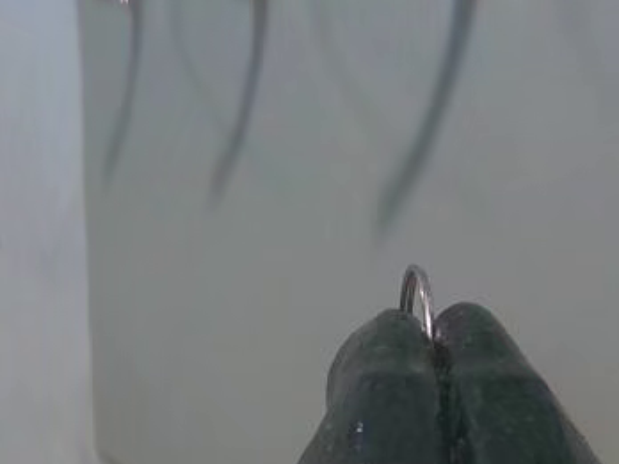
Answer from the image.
### Tell me the distance from the camera to the point at 137,98.
About 22.7 cm.

### Of the point at 609,77 and the point at 474,134, which lies nearer to the camera?
The point at 609,77, I think.

### From the camera, how far is the point at 523,388?
About 6.9 cm from the camera.

### the point at 367,269 or the point at 376,440 nearer to camera
Going with the point at 376,440.

### The point at 54,461 is how far from the camera?
It's 33.3 cm away.

### Report the point-to-point distance between the point at 137,98 and the point at 367,269.
They're about 10.7 cm apart.

### How much is the distance from the point at 474,134 to the point at 376,440?
Roughly 8.0 cm.

